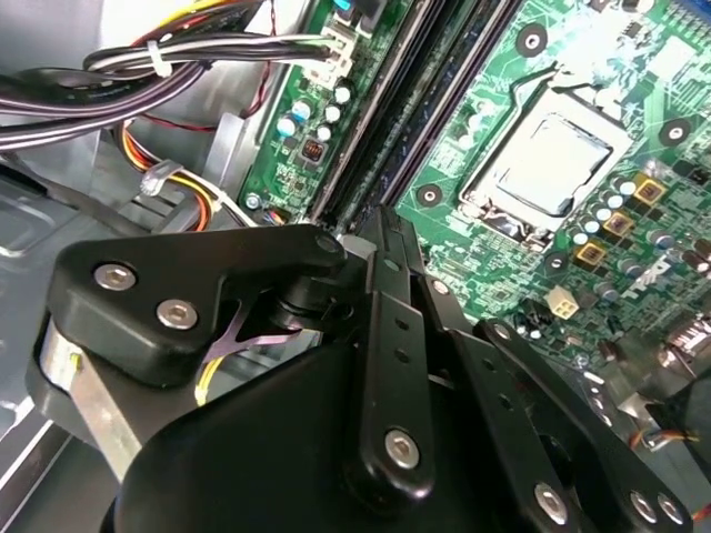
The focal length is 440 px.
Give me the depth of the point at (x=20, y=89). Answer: Somewhere near 4.7 inches.
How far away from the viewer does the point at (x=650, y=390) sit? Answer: Close to 8.8 inches.
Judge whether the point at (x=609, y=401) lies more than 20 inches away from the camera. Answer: No.
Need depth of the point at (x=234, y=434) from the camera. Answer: That's 2.4 inches.
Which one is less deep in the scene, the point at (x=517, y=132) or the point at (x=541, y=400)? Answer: The point at (x=541, y=400) is closer to the camera.
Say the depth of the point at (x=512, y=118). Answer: 7.2 inches from the camera.
